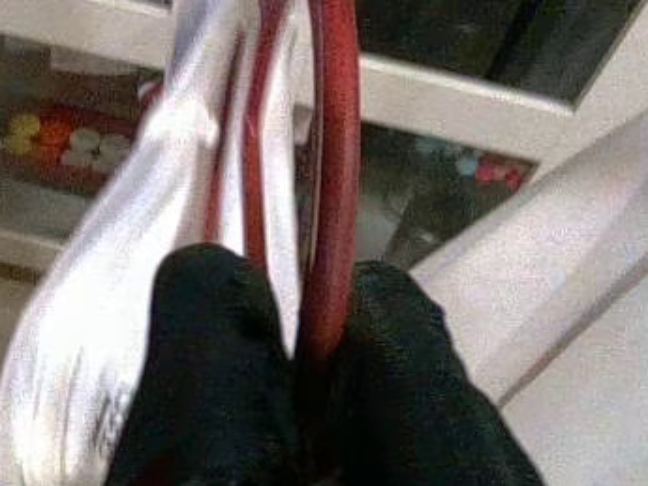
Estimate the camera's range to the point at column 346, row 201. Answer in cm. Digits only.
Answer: 8.3
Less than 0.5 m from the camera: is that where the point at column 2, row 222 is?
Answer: Nope
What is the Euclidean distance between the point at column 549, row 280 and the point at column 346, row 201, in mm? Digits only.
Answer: 176
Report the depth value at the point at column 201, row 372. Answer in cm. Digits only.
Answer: 6.6
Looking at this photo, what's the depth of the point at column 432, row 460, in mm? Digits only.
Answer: 63
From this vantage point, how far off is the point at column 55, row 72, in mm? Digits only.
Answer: 770
